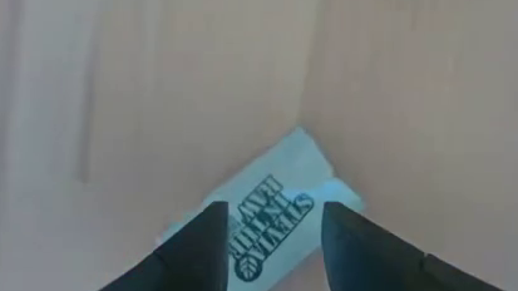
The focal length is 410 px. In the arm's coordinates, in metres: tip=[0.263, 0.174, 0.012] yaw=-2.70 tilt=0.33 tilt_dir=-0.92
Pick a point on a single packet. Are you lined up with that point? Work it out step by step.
Single packet: at (269, 230)
Spot straight below the gripper: (282, 213)
Gap right in the picture ~ -0.005 m
Gap up in the picture ~ -0.005 m
Picture right, in the arm's axes = (cos(yaw), sin(yaw)) = (cos(-2.70), sin(-2.70)) = (-0.904, -0.427)
Picture up, in the arm's axes = (-sin(yaw), cos(yaw)) = (0.427, -0.904)
Move = gap right * picture right + gap up * picture up = -0.005 * (-0.904, -0.427) + (-0.005) * (0.427, -0.904) = (0.002, 0.007) m
Target = tip + move = (0.263, 0.174) + (0.002, 0.007) = (0.265, 0.181) m
Distance to move = sqrt(0.002**2 + 0.007**2) = 0.007 m
Lined up (within 0.02 m)? 0.007 < 0.02, so yes
